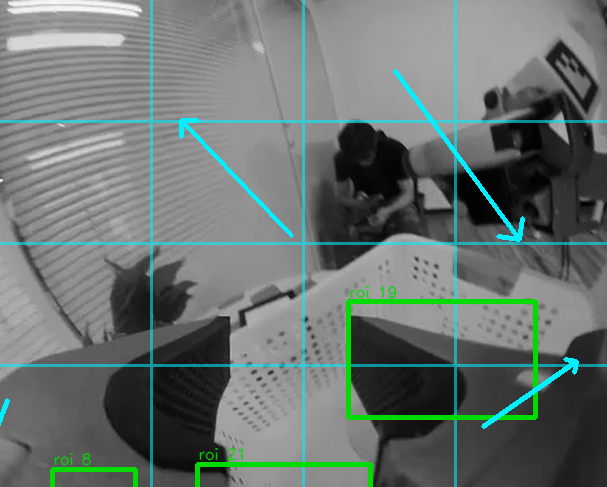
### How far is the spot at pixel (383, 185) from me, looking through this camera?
124.6 centimetres

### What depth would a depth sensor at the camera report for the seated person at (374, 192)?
129.4 centimetres

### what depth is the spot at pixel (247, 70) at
71.6 centimetres

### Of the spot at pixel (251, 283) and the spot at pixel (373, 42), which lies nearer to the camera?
the spot at pixel (251, 283)

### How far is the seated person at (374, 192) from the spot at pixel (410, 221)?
30.9 centimetres

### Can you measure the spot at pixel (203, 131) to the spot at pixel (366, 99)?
180.5 centimetres

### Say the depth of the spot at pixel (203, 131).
57.5 centimetres

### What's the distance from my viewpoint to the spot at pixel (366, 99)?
170.8 centimetres

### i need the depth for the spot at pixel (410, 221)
112.4 centimetres

